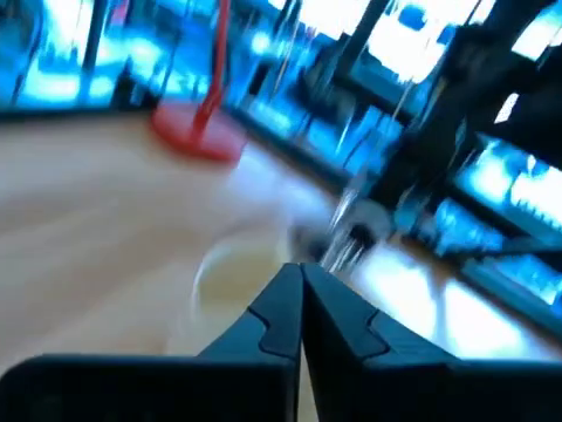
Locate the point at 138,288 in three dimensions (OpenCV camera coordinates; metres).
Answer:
(-0.122, 0.066, 0.315)

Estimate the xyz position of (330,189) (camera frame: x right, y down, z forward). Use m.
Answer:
(0.088, -0.039, 0.694)

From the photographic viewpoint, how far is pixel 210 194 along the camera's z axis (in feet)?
1.630

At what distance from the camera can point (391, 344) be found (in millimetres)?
63

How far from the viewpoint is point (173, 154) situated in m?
0.539

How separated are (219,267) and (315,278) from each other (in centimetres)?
18.8

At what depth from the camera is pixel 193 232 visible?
414mm

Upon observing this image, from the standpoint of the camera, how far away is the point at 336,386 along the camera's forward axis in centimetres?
6.5

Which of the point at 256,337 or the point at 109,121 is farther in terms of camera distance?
the point at 109,121

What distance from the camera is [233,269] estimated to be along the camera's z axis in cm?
27.5

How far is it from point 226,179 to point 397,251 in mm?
296

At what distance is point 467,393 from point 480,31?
12.92 inches

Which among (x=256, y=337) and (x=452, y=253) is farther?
(x=452, y=253)

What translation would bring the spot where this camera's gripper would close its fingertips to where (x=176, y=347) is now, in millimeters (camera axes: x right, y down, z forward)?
(-83, 85, 175)

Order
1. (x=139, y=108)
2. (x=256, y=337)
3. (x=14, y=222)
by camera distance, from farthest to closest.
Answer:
(x=139, y=108), (x=14, y=222), (x=256, y=337)

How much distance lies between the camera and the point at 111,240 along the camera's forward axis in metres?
0.343

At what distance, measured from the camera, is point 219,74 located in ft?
1.779

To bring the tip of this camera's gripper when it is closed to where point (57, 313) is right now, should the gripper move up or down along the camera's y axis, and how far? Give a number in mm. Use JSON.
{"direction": "down", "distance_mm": 54}

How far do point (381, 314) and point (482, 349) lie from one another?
1.706ft

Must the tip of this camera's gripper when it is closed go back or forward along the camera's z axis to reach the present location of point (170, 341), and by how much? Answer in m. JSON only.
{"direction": "forward", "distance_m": 0.178}

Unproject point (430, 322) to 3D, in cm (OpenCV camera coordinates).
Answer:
(19.0, 14.4, 49.9)

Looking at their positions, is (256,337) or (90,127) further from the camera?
(90,127)

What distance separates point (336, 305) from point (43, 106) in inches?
19.61

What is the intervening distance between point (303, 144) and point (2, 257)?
0.548 meters

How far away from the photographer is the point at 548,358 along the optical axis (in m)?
0.571

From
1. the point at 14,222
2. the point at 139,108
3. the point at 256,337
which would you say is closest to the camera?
the point at 256,337

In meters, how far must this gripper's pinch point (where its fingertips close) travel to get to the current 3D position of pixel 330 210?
0.536
